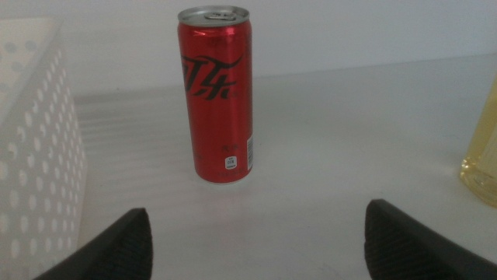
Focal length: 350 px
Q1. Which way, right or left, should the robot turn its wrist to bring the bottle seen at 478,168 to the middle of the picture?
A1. Right

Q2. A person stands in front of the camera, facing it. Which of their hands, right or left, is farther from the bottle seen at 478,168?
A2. Right

